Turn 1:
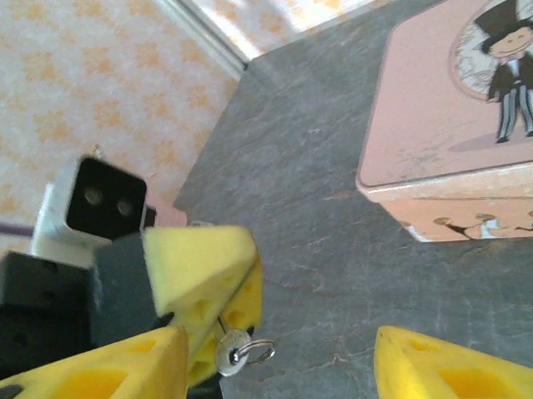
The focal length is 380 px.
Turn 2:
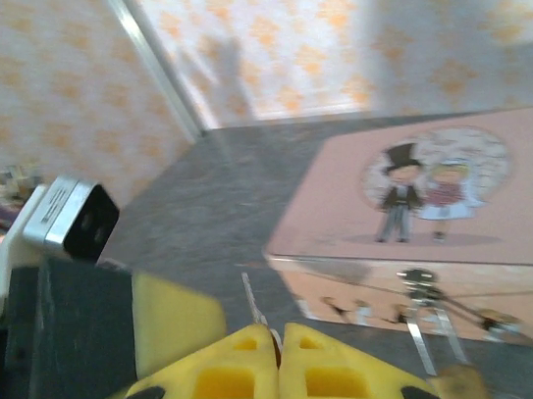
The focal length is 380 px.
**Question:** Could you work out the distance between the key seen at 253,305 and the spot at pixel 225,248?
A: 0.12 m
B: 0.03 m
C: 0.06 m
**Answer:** A: 0.12 m

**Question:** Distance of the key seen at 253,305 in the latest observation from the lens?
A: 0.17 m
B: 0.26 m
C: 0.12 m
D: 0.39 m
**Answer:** D: 0.39 m

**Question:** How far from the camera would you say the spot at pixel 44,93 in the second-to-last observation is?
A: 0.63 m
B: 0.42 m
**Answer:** A: 0.63 m

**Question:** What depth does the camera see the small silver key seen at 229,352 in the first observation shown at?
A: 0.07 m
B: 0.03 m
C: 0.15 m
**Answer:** C: 0.15 m

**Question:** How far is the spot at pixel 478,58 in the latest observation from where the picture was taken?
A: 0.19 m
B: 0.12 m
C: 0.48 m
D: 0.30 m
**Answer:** C: 0.48 m

